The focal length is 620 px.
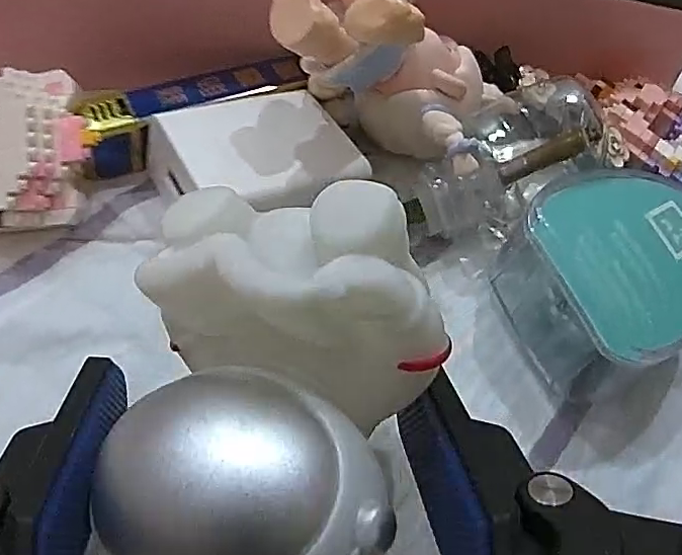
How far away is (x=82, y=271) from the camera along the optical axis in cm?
14.9

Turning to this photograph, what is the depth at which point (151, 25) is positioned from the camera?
0.562 ft

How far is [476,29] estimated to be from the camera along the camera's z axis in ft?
0.623

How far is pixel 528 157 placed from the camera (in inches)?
6.58

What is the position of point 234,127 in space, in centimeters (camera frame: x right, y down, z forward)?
(-2.8, -4.0, 16.0)

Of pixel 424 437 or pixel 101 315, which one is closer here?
pixel 424 437

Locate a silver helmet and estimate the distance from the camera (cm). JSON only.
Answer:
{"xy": [241, 506], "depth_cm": 7.5}

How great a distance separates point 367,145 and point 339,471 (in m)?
0.117

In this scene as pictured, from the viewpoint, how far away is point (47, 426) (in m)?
0.086

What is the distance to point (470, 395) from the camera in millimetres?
149

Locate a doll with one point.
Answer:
(382, 51)

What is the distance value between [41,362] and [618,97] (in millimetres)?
197

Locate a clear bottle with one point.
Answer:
(514, 142)

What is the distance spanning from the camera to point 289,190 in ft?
0.502

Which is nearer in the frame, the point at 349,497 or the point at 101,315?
the point at 349,497

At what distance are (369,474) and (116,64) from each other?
155mm

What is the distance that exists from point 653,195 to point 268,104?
0.113 meters

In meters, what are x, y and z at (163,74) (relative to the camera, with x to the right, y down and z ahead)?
(-0.056, -0.065, 0.187)

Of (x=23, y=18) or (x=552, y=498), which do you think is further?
(x=23, y=18)

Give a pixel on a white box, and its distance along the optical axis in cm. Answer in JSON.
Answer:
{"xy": [251, 142], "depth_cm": 15.8}

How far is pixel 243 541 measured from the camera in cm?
7.3
